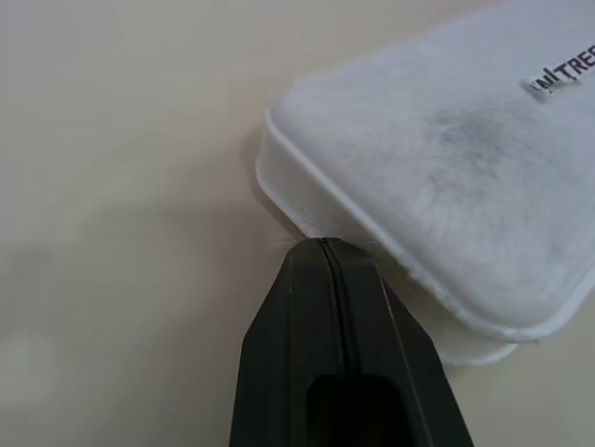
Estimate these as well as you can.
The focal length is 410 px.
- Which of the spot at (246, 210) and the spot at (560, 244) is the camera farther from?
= spot at (246, 210)
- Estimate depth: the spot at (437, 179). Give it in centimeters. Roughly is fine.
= 9
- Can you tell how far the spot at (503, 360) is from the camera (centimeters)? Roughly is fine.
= 10
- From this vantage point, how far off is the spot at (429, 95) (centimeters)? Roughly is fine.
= 11
